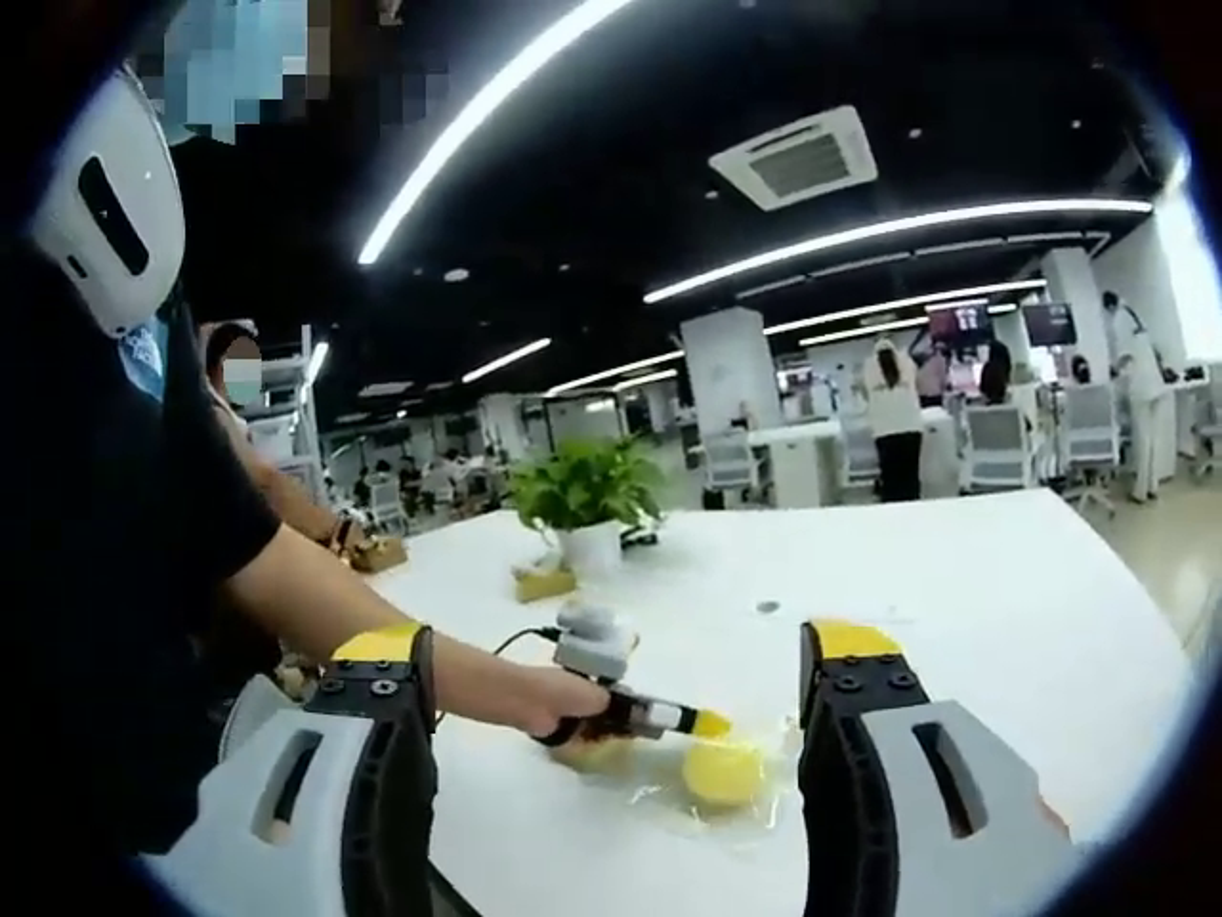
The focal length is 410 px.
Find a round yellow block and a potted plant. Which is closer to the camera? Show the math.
Round yellow block: pixel (722, 772), depth: about 25.3 cm
Potted plant: pixel (592, 488), depth: about 86.7 cm
Compare the depths: 25.3 < 86.7
Closer: round yellow block
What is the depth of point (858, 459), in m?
2.737
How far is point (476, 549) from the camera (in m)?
1.346
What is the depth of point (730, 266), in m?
3.778
